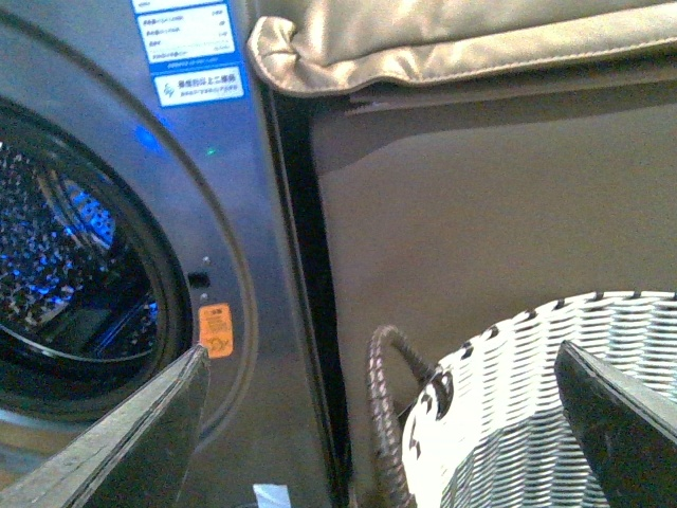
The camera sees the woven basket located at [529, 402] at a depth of 39 cm.
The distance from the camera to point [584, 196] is 32 cm.
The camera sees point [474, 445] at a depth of 37 cm.
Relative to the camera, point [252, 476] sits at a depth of 48 cm.
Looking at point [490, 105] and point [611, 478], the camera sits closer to point [611, 478].
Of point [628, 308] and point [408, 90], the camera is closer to point [408, 90].
